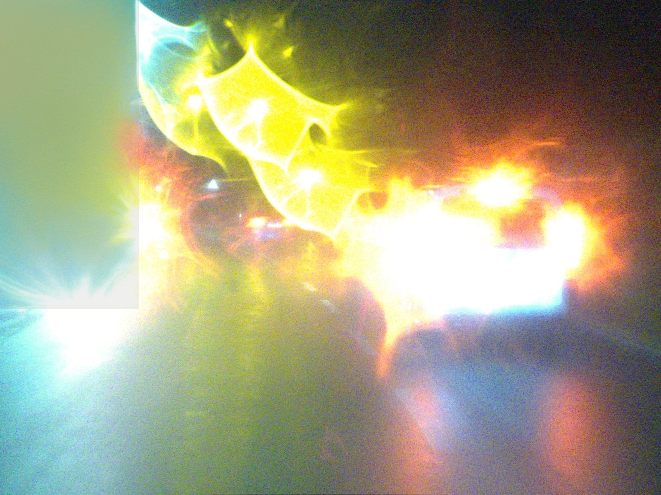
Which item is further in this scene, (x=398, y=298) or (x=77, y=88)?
(x=77, y=88)

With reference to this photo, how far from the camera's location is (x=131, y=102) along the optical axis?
178 feet

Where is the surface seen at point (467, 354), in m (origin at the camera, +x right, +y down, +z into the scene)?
(1.39, 1.08, 14.37)

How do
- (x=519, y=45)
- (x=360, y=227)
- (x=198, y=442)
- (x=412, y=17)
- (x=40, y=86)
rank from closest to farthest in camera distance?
1. (x=198, y=442)
2. (x=360, y=227)
3. (x=519, y=45)
4. (x=40, y=86)
5. (x=412, y=17)

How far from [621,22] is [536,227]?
22.4 m

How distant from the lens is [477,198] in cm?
1451

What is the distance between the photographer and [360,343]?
47.4ft

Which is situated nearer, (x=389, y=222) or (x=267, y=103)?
(x=389, y=222)

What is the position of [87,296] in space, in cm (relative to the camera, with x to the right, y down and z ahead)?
(-930, 186, 5406)

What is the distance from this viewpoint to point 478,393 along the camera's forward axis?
14446 millimetres

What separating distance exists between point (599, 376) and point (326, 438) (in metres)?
5.51

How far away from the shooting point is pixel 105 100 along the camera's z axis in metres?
53.7

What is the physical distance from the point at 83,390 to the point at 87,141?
42689mm

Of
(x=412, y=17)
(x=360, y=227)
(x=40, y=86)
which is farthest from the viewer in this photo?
(x=412, y=17)

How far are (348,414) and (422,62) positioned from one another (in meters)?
51.7

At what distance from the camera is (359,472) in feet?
27.5

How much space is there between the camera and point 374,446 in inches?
373

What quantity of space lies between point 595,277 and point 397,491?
7111 millimetres

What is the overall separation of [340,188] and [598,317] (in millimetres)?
2942

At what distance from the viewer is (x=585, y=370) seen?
47.3ft

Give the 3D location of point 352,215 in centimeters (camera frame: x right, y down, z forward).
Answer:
(22, -32, 1442)

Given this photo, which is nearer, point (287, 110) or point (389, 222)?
point (389, 222)

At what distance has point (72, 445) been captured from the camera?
9.34m
